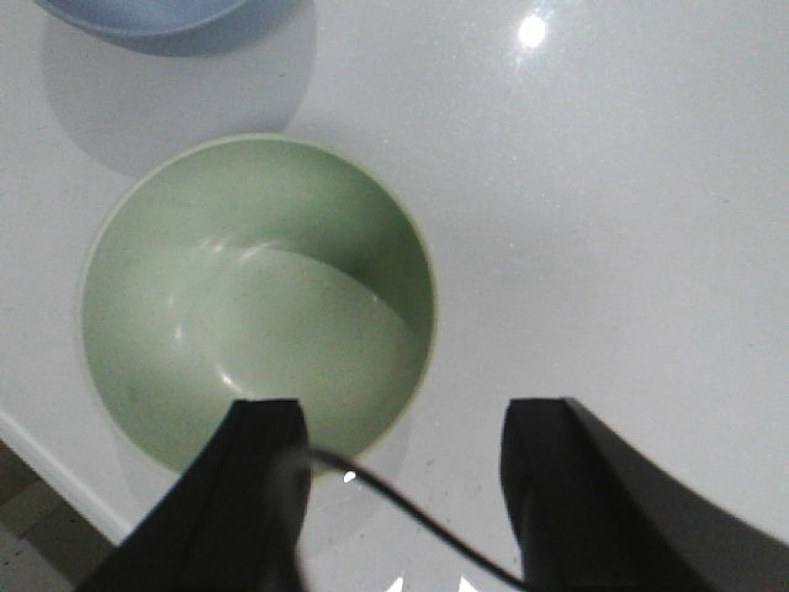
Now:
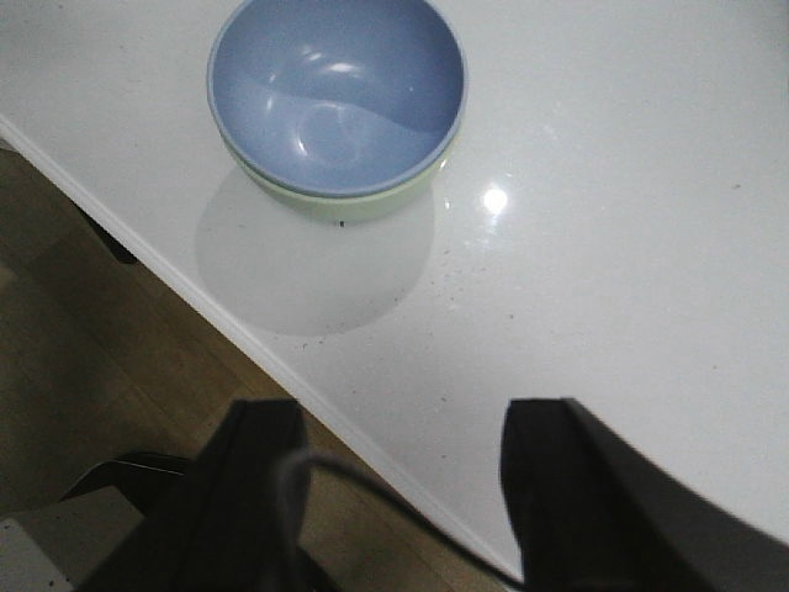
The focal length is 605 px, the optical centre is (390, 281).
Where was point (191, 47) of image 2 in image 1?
[64, 146]
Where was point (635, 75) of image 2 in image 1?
[701, 159]
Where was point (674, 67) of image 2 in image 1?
[762, 140]
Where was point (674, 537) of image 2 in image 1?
on the gripper
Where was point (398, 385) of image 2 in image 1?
out of view
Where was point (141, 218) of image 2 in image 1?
[27, 429]
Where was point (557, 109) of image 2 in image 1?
[583, 225]
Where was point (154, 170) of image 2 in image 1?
[36, 354]
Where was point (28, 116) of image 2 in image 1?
out of view
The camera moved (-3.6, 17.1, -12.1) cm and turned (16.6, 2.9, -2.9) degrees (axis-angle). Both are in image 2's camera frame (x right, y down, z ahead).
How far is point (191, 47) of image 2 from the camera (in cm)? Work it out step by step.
Same point in image 1: (64, 146)
Lens distortion: small
Corrected for the turn = (64, 146) rotated by (-16.6, -2.9, 2.9) degrees = (35, 305)
Shift in y = 305 - 47 = 258 px
Pixels from centre = 305 - 281 = 24 px
Depth = (focal length * move down - pixels from centre * move ahead) / shift = (605 * 17.1 - 24 * (-12.1)) / 258 = (10345.5 - (-290.4)) / 258 = 10635.9 / 258 = 41.2 cm
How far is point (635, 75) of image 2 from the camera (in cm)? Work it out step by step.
Same point in image 1: (701, 159)
Lens distortion: small
Corrected for the turn = (701, 159) rotated by (-16.6, -2.9, 2.9) degrees = (661, 351)
Shift in y = 351 - 75 = 276 px
Pixels from centre = 351 - 281 = 70 px
Depth = (focal length * move down - pixels from centre * move ahead) / shift = (605 * 17.1 - 70 * (-12.1)) / 276 = (10345.5 - (-847)) / 276 = 11192.5 / 276 = 40.6 cm
